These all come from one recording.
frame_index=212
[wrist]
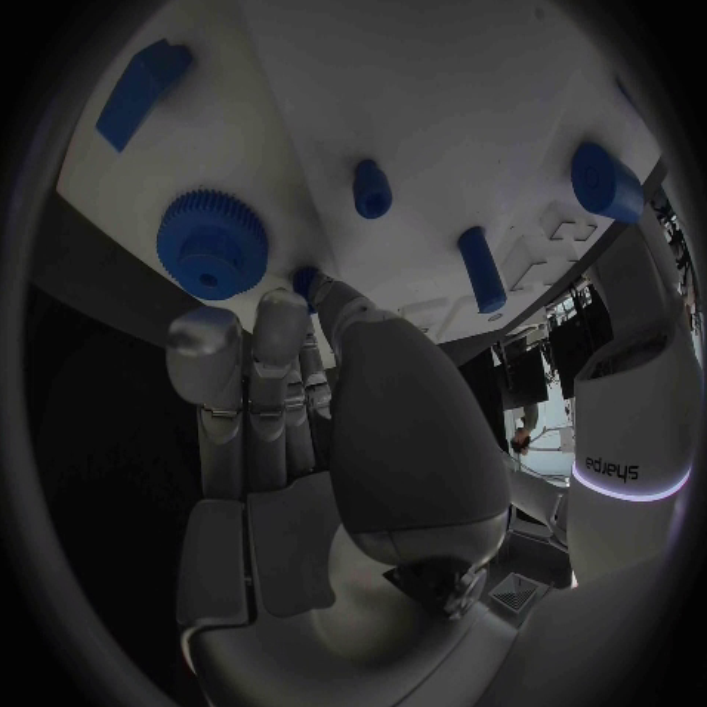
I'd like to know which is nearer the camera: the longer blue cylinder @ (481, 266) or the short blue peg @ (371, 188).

the short blue peg

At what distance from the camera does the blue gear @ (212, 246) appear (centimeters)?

approximately 7.0 centimetres

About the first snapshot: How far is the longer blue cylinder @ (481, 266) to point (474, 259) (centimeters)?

approximately 0.6 centimetres

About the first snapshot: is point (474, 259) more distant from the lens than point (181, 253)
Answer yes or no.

yes

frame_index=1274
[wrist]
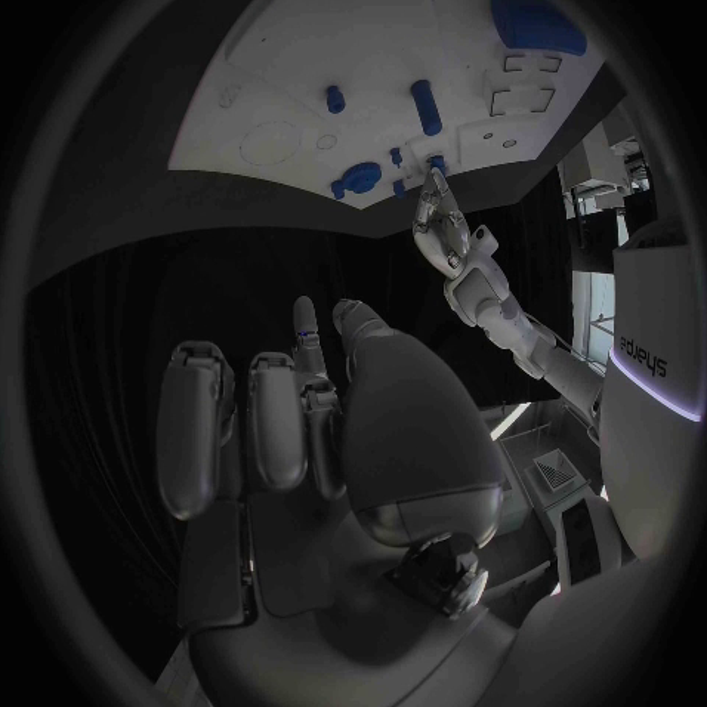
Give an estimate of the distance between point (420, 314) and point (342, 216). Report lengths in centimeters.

approximately 67.2 centimetres

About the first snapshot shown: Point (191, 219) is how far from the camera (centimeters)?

approximately 6.0 centimetres

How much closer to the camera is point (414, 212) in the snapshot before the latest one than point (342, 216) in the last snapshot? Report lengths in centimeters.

36.6 centimetres

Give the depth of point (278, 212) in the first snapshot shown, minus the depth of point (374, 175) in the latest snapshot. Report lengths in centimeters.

-16.3 centimetres

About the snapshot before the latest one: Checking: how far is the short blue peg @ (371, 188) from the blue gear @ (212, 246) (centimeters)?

approximately 7.1 centimetres

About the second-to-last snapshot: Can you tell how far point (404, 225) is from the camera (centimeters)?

approximately 8.8 centimetres

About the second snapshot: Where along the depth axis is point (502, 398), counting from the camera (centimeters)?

approximately 119.4 centimetres

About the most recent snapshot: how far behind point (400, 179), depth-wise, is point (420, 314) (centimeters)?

approximately 69.0 centimetres

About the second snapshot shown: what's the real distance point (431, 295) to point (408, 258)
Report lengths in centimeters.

approximately 19.2 centimetres

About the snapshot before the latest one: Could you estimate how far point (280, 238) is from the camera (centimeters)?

approximately 9.7 centimetres

